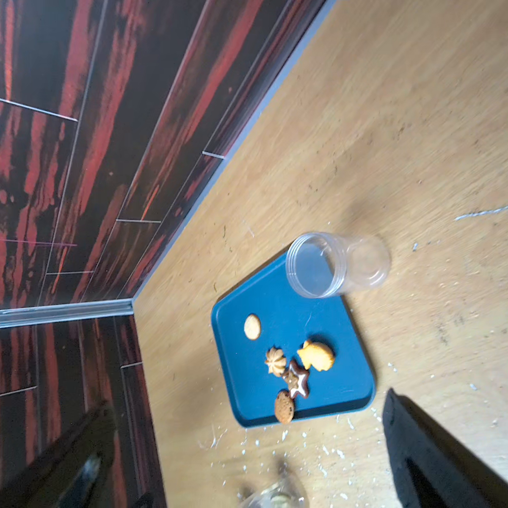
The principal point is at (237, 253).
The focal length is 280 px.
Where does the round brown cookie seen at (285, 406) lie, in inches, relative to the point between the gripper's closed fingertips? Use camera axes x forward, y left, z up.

[13.5, -2.3, -6.8]

